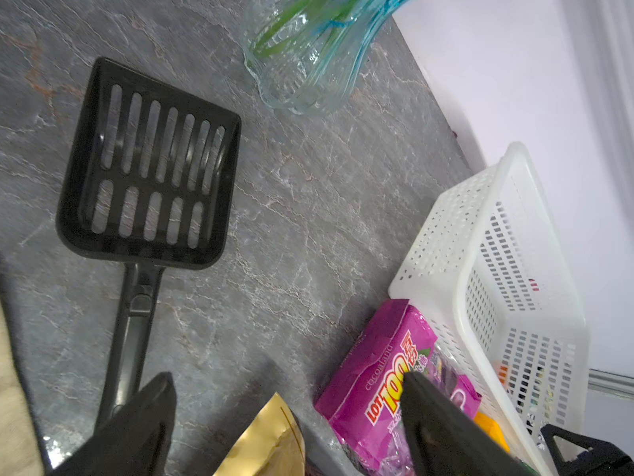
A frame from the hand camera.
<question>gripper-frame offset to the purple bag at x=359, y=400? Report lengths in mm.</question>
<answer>It's 65 millimetres right, 136 millimetres down and 83 millimetres forward in the gripper's frame.</answer>
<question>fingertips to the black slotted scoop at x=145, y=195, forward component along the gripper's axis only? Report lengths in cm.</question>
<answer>Roughly 12.6 centimetres ahead of the tips.</answer>
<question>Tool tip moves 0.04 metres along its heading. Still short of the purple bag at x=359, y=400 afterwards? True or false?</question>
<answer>True.</answer>
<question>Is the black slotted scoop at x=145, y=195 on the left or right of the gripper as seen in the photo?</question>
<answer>Going by the photo, left.</answer>
